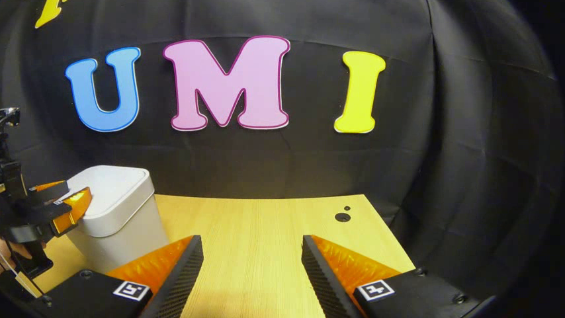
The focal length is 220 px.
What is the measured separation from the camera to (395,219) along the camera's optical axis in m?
0.98

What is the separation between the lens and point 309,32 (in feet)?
1.63

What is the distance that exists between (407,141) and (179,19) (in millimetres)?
941

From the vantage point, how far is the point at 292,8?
1.478 ft

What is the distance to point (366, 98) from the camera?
63.6 centimetres

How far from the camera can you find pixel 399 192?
2.992 feet

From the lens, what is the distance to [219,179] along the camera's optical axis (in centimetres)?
73.1

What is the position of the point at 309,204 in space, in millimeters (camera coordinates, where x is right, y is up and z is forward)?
(115, -207, 828)

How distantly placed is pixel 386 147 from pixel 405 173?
230 millimetres

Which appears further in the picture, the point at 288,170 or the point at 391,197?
the point at 391,197

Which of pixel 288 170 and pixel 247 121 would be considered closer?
pixel 247 121

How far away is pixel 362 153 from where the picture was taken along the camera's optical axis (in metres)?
0.75

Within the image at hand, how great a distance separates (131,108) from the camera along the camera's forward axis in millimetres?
513

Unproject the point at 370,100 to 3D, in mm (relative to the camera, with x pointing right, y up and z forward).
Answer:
(303, 216, 642)

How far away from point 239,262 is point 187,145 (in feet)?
1.46

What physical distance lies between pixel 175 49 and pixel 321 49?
41.5 centimetres

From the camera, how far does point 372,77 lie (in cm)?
59.8

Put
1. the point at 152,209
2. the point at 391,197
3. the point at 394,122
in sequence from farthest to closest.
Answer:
the point at 391,197 > the point at 394,122 > the point at 152,209

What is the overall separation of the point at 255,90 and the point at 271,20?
0.24 metres

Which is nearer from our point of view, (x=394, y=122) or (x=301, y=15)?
(x=301, y=15)

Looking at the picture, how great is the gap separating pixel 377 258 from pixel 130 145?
928 mm

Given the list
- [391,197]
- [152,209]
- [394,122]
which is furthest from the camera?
[391,197]

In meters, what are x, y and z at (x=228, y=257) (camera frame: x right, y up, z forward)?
(-0.143, -0.328, 0.537)
